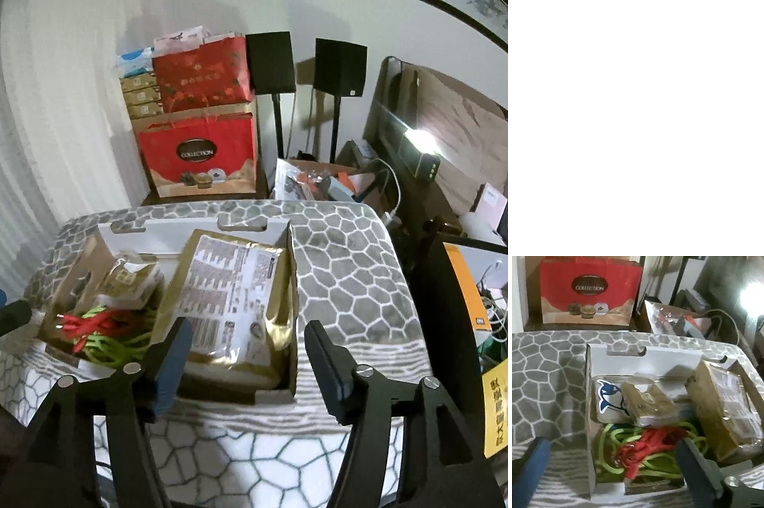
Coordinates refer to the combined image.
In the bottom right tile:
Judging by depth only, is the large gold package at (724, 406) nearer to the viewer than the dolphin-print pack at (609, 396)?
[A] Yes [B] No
A
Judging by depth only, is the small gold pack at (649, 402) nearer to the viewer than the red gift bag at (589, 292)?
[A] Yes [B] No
A
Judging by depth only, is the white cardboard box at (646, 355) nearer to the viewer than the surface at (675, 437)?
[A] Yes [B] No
B
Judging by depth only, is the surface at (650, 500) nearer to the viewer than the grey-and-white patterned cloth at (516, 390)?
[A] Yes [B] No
A
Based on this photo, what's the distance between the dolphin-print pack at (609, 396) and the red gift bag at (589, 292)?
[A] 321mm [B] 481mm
B
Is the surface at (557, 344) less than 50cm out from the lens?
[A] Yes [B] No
A
